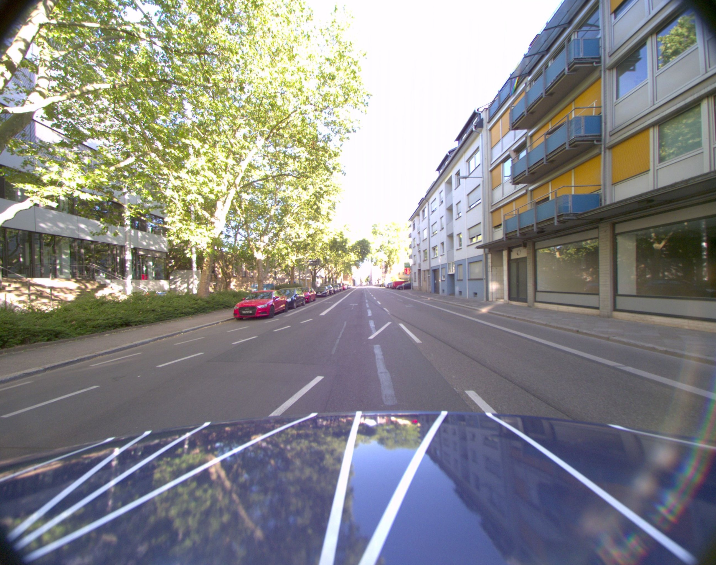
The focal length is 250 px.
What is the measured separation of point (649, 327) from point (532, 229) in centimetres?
507

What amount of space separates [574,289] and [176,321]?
19.5m

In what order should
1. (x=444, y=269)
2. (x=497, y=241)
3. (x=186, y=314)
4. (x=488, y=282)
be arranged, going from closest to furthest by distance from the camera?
(x=186, y=314) → (x=497, y=241) → (x=488, y=282) → (x=444, y=269)

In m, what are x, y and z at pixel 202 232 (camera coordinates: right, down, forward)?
(-8.06, -2.59, 13.20)

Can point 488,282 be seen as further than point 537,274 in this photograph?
Yes

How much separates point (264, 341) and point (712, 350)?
1081cm

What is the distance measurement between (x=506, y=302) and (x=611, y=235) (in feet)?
23.2

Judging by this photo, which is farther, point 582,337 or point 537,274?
point 537,274

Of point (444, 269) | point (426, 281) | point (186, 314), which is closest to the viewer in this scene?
point (186, 314)

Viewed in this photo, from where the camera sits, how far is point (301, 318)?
12.7 meters

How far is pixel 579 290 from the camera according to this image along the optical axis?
1268 centimetres

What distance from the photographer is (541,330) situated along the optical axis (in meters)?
8.65

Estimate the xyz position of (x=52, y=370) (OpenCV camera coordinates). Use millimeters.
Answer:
(-6669, 1925, 5533)

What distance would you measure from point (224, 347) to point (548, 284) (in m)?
14.7

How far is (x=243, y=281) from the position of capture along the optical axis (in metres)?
50.8

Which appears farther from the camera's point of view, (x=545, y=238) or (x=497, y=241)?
(x=497, y=241)

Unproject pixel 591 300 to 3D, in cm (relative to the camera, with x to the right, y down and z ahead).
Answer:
(901, 72, 964)

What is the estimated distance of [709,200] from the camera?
6.17 m

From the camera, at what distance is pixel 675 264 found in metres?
12.6

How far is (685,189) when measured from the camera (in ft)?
19.8

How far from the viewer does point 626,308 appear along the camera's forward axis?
27.4 feet

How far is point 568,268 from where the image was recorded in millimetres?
12712

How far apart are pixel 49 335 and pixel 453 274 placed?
87.0ft
